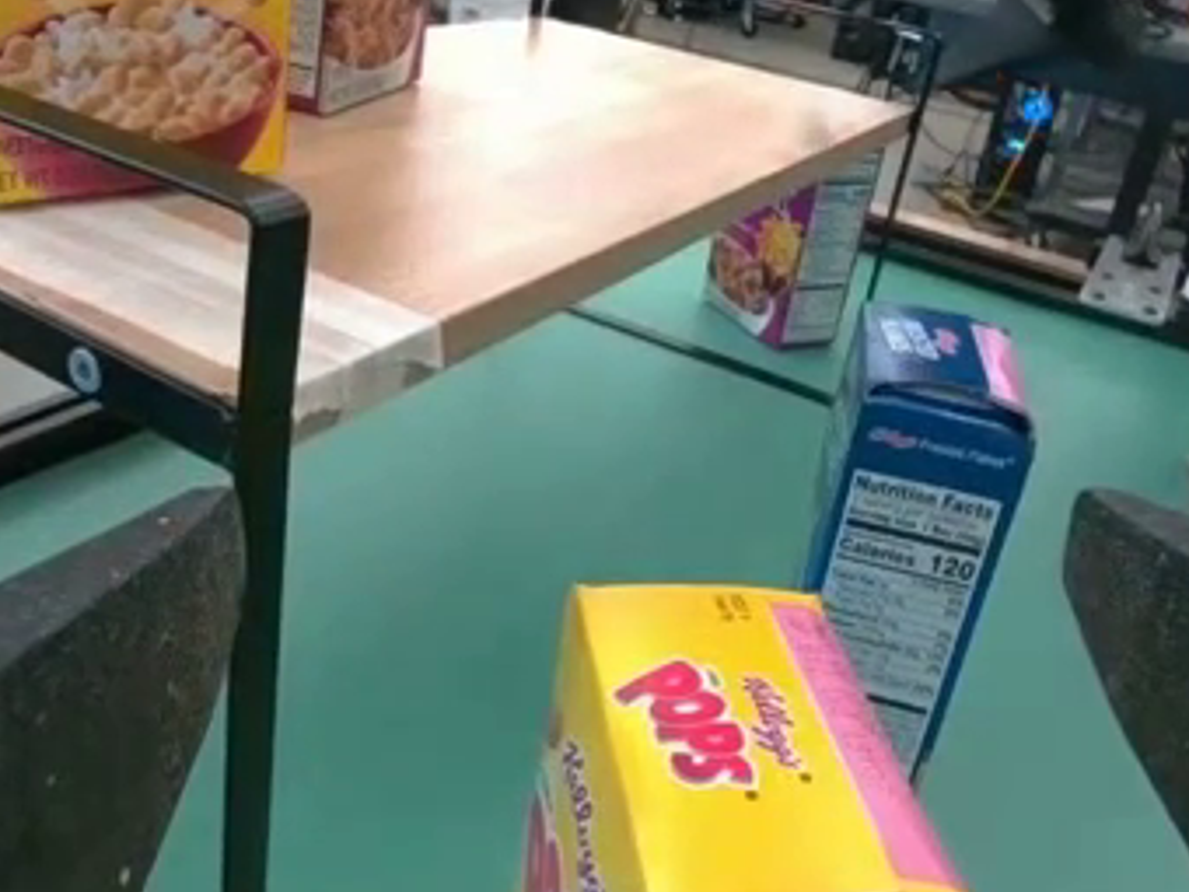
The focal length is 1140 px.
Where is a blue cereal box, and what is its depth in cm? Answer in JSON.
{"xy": [924, 456], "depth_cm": 27.4}
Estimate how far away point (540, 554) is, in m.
0.410
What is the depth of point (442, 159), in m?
0.310
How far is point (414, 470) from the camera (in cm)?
44.8
